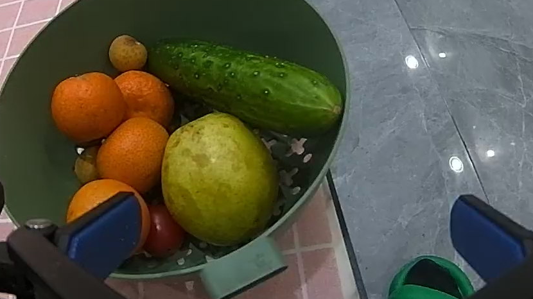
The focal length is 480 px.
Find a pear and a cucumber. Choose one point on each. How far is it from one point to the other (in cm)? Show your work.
Pear: at (218, 178), depth ≈ 22.7 cm
Cucumber: at (244, 85), depth ≈ 24.0 cm
Difference across the image ≈ 4.6 cm
Depth difference = 24.0 − 22.7 = 1.3 cm
Total distance = √(difference across the image² + depth difference²) = √(4.6² + 1.3²) = 4.8 cm
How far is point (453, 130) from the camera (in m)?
0.761
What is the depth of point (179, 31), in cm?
31.2
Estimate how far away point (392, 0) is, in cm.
94.4
